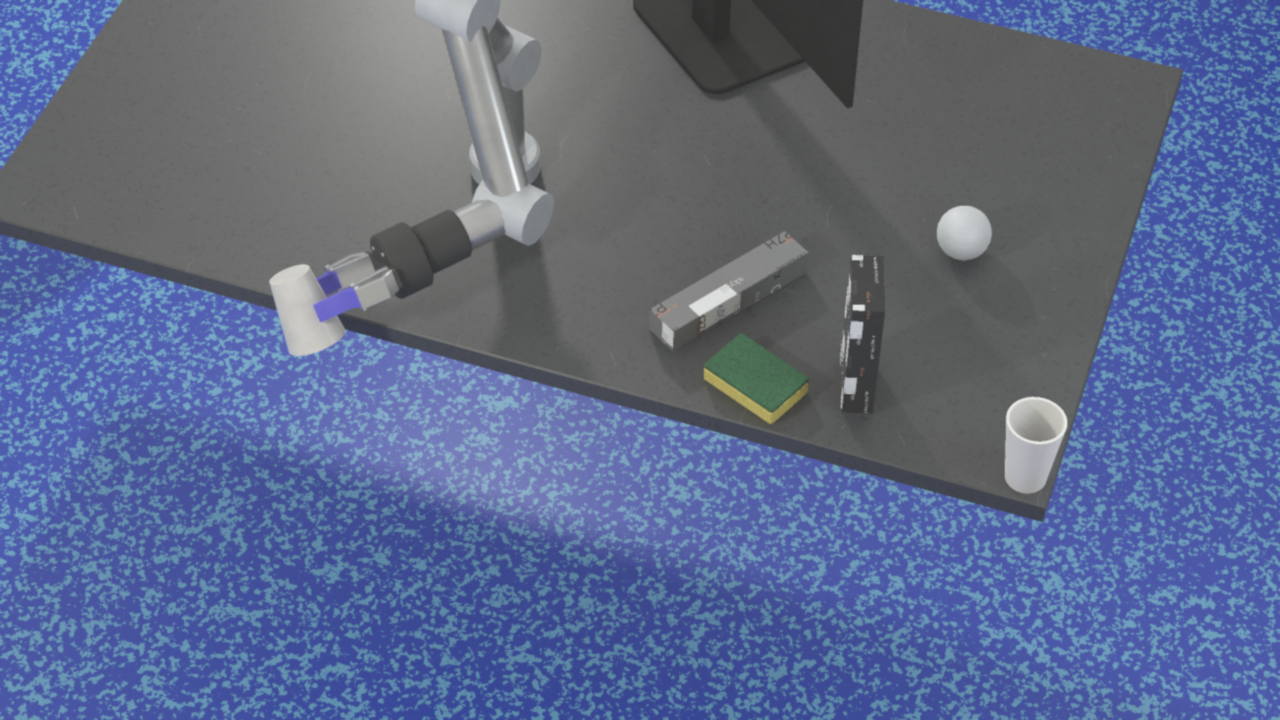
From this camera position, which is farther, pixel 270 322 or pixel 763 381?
pixel 270 322

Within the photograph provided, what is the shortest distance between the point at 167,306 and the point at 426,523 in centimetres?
61.0

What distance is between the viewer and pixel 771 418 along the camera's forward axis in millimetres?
3070

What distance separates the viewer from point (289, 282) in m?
3.01

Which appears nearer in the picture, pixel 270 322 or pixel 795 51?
pixel 795 51

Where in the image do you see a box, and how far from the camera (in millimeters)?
(862, 333), 2985 millimeters

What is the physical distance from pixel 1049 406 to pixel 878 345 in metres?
0.20

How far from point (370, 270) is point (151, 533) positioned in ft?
3.16

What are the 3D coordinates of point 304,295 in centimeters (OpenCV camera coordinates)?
(-38.3, -7.4, 302.1)

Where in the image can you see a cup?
(1032,442)

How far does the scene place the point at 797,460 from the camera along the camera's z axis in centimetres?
400.9

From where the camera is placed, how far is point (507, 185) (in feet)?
10.15

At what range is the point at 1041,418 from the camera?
2993mm

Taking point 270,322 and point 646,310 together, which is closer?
point 646,310

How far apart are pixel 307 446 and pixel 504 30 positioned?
3.548ft

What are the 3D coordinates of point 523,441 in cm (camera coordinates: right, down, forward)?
(-17.7, 12.4, 402.7)

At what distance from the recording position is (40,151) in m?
3.36

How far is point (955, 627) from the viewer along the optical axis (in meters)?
3.81

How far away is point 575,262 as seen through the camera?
324.4 cm
